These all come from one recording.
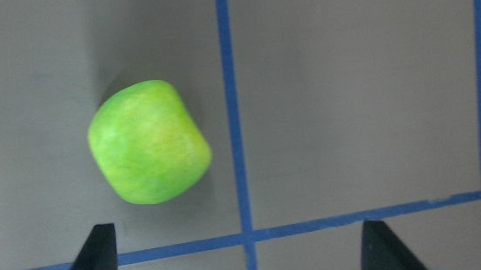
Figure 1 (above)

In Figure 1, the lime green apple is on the left.
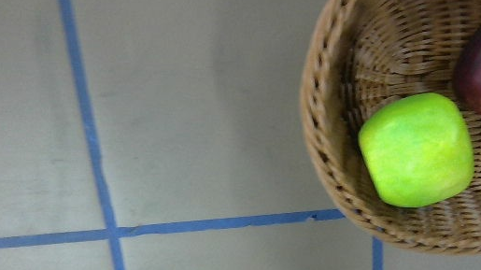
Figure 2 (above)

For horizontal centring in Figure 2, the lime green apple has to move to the left.
